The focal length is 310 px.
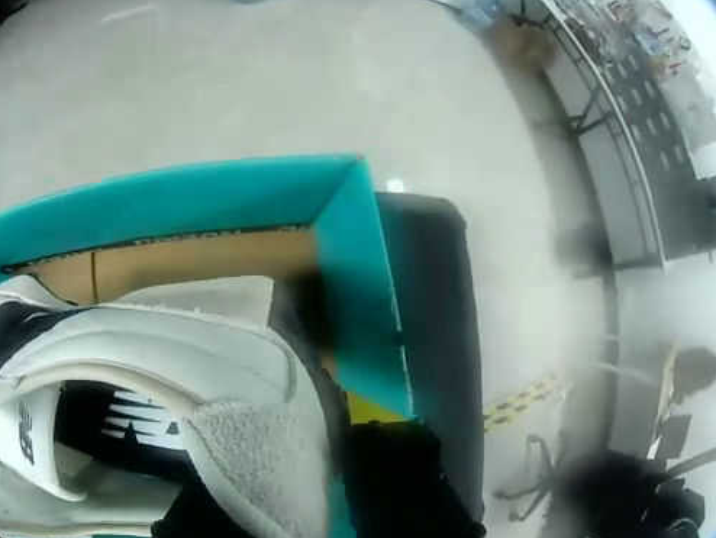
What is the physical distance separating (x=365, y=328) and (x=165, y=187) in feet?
0.57

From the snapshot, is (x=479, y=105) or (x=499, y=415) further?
(x=479, y=105)

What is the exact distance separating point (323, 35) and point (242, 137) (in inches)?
33.80

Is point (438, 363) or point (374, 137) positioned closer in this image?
point (438, 363)

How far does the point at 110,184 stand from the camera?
13.7 cm

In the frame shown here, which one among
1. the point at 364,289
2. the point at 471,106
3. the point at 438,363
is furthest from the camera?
the point at 471,106

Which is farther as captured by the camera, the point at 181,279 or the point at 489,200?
the point at 489,200

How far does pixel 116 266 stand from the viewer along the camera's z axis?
24.8cm

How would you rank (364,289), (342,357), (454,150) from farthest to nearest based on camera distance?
(454,150)
(342,357)
(364,289)

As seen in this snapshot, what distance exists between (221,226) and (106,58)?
1.66m

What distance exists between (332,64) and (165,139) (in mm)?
903

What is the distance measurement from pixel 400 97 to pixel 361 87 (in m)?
0.22

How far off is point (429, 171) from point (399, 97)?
0.44m

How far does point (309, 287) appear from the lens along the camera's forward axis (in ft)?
1.05

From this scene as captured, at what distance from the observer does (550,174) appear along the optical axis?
1.81 m

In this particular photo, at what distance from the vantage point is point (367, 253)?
0.21 m

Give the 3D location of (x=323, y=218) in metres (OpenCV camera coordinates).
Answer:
(-0.032, -0.048, 0.285)

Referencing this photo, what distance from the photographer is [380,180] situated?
50.85 inches

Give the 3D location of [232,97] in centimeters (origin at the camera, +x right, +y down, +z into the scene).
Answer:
(-52.0, -74.9, 109.6)

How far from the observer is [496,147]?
1.63m

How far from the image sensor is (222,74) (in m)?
1.09

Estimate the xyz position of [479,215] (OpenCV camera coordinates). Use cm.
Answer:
(62.6, -27.5, 147.6)

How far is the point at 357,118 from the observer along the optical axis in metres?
1.31
